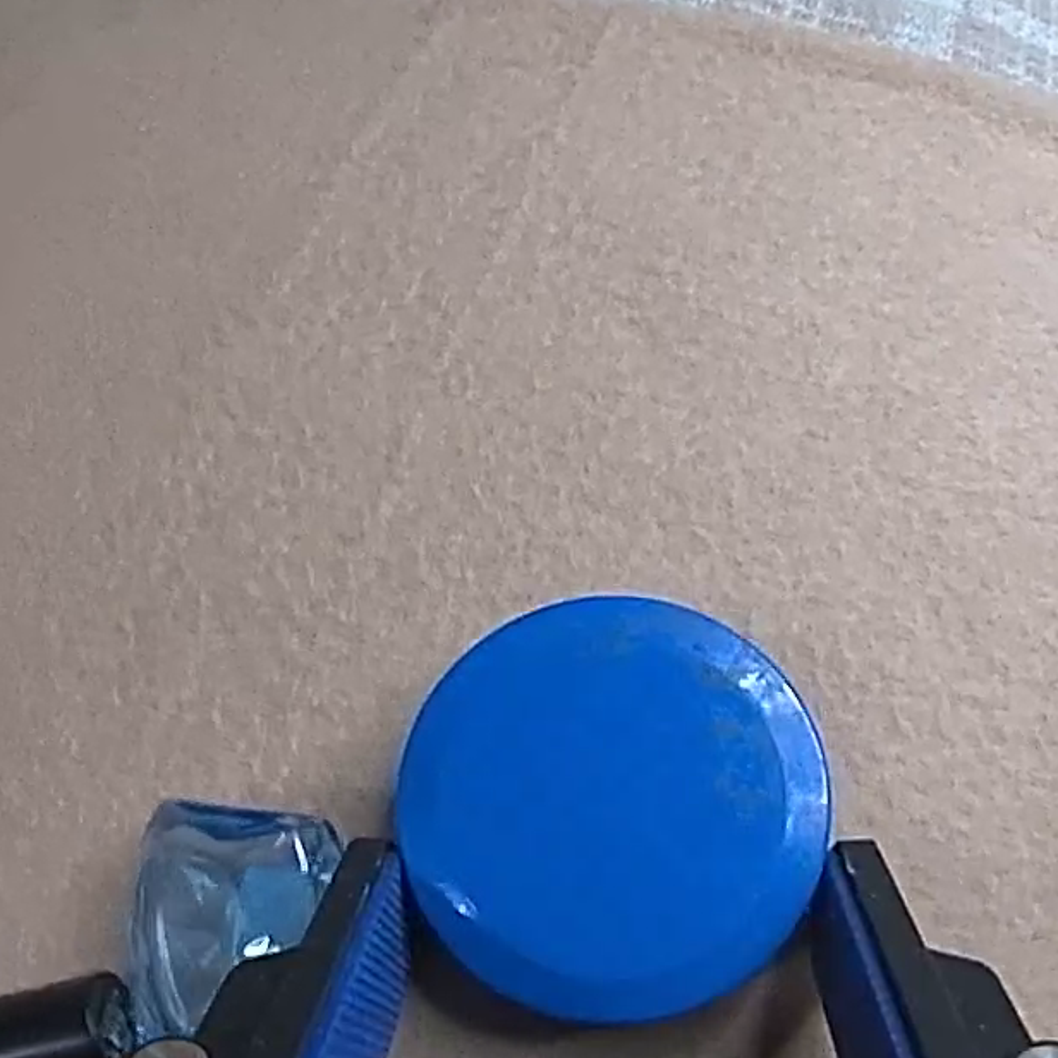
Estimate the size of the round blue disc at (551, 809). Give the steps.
Physical size ~ 4.9 cm
Edges: (395, 809), (830, 809)
Size in pixels = 830 - 395 = 435 px
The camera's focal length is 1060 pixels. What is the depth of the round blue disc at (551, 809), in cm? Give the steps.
Distance = focal length * physical size / size in pixels = 1060 * 4.9 / 435 = 11.9 cm
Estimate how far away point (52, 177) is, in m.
0.178
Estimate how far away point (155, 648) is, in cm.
14.3
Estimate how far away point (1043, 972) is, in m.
0.124
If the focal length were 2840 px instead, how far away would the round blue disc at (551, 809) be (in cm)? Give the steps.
Distance = focal length * physical size / size in pixels = 2840 * 4.9 / 435 = 32.0 cm
